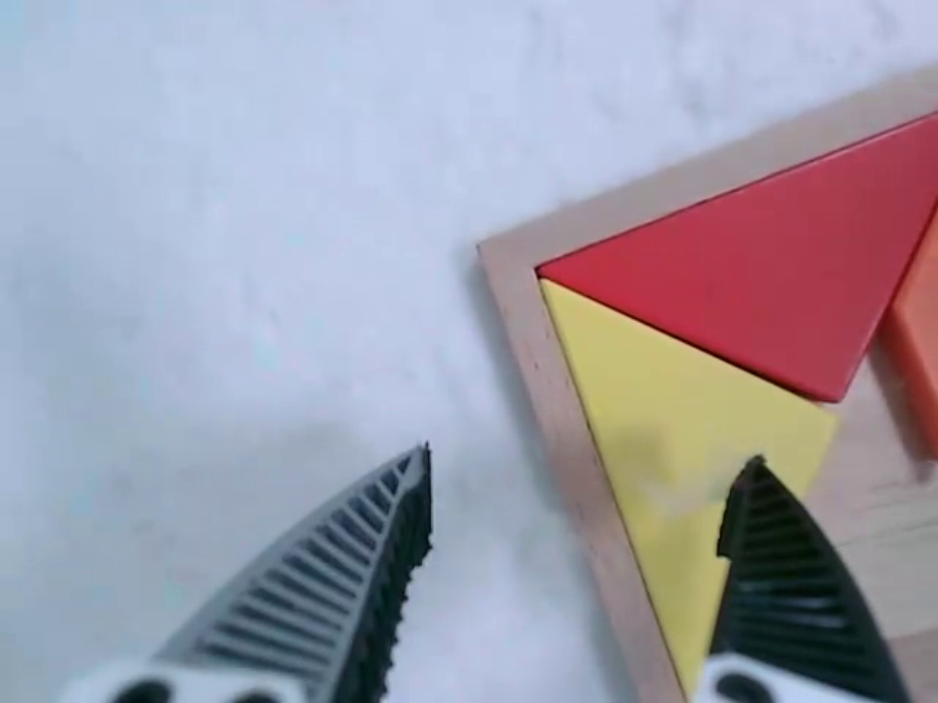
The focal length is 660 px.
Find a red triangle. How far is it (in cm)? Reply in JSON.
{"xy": [776, 265], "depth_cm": 13.5}
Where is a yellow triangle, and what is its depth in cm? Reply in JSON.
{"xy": [676, 425], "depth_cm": 13.7}
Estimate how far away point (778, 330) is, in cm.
13.5
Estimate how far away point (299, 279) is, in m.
0.16
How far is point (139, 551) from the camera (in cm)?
16.1
